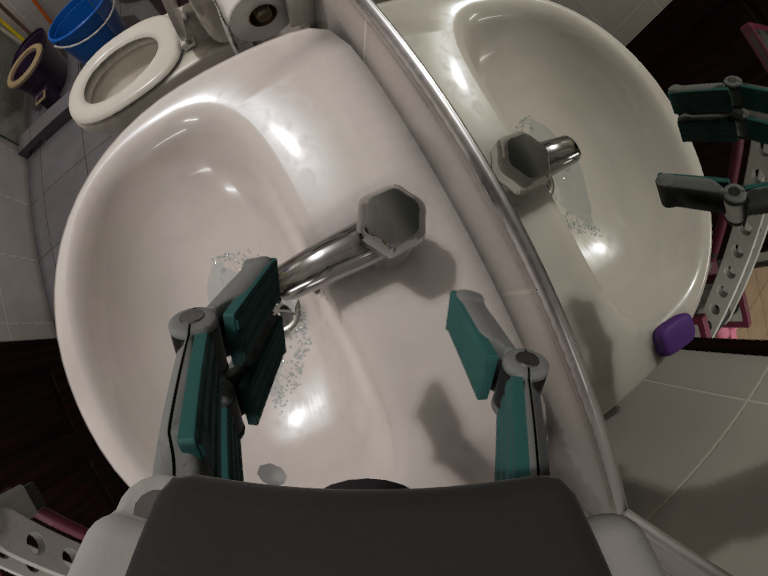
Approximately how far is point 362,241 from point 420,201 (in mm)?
52

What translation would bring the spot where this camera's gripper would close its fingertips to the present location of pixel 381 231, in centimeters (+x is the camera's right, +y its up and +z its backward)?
(0.6, 5.4, -11.1)

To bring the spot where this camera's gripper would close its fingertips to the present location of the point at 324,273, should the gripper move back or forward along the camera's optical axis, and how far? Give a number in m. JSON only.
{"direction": "forward", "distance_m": 0.145}

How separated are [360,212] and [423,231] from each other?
0.047 meters

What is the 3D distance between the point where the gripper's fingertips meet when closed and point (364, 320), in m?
0.188

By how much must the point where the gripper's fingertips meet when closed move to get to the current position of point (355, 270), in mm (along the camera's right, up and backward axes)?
(-16, 29, -153)

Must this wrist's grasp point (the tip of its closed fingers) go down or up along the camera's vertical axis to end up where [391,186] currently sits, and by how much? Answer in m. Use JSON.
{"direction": "up", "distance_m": 0.089}

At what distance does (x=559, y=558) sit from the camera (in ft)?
0.049

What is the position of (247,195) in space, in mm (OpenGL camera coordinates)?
(-175, 119, -418)

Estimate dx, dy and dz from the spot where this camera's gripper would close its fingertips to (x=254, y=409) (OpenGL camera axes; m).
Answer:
(-0.036, -0.025, 0.025)

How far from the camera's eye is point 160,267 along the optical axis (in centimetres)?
40.4

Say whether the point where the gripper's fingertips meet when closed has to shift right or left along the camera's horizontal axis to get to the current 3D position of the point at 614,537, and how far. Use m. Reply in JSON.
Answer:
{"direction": "right", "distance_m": 0.038}

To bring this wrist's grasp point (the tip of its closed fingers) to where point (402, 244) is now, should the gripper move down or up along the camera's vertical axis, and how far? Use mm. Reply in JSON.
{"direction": "up", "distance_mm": 45}

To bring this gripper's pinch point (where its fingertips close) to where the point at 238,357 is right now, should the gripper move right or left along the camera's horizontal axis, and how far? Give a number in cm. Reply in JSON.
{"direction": "left", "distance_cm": 3.6}

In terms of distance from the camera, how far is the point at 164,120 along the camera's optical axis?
0.318 meters

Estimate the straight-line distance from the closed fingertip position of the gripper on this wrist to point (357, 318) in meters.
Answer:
0.189

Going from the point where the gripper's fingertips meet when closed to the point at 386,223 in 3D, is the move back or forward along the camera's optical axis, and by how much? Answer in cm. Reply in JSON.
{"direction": "forward", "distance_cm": 11.1}

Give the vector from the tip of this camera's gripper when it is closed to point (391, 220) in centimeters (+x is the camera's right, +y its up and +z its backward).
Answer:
(1.2, 6.2, -11.1)

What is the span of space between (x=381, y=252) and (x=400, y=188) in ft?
0.161

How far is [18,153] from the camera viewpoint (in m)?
0.954
